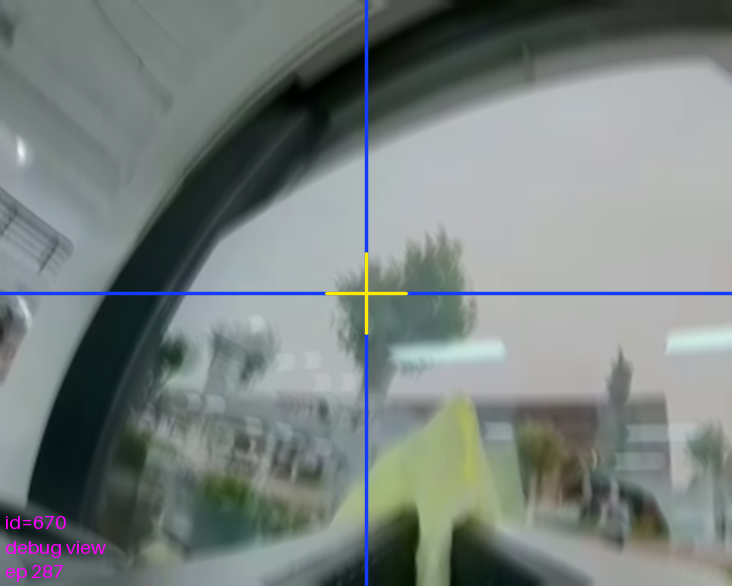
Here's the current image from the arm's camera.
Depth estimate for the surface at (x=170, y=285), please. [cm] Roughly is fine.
75 centimeters.
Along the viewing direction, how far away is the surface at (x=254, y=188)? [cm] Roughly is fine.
100 centimeters.
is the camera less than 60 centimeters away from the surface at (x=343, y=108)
No.
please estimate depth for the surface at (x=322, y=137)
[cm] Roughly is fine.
127 centimeters.
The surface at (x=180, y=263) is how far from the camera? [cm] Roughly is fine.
78 centimeters.
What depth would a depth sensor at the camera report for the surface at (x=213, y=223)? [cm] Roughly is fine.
87 centimeters.
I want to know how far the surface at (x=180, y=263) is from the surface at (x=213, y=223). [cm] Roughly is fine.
15 centimeters.
